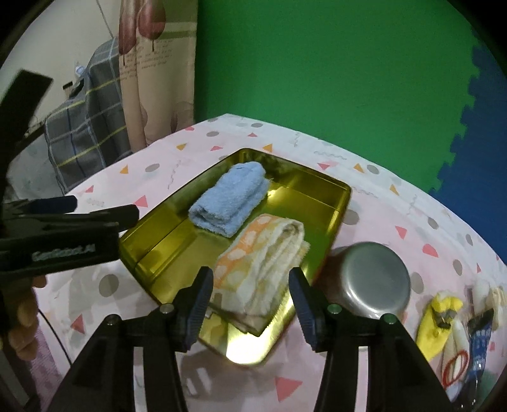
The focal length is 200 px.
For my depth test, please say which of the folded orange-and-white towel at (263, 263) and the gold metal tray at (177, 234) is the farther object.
the gold metal tray
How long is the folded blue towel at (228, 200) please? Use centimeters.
11.7 centimeters
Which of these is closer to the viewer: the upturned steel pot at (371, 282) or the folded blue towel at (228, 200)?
the upturned steel pot
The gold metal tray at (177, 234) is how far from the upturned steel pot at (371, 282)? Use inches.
8.7 inches
